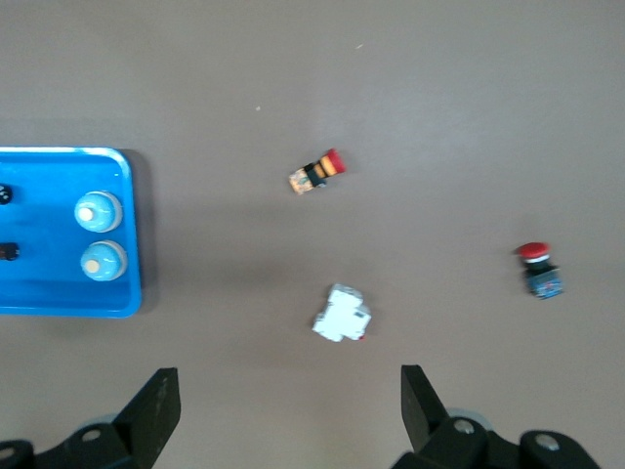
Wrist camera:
Question: Give a pixel on the white breaker, and its distance along the optical axis in centimeters.
Answer: (342, 314), 56.4 centimetres

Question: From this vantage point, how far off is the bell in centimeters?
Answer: I can't answer that: there isn't a bell in the photo.

